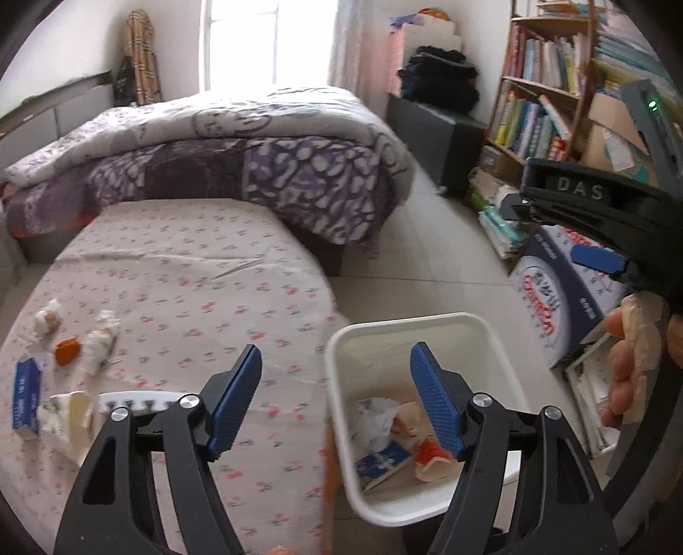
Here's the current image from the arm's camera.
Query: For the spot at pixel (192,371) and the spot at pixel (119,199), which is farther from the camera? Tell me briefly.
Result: It's the spot at pixel (119,199).
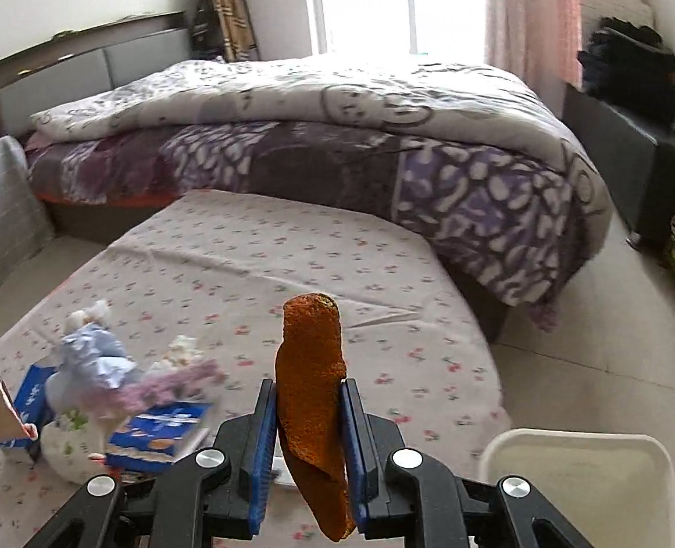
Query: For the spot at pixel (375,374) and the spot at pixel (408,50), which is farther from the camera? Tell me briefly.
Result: It's the spot at pixel (408,50).
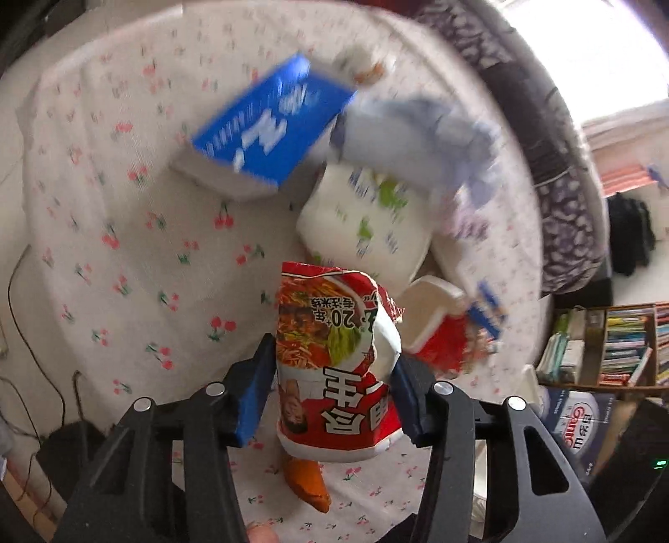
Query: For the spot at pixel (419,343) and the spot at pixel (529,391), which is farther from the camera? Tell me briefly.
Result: It's the spot at pixel (529,391).
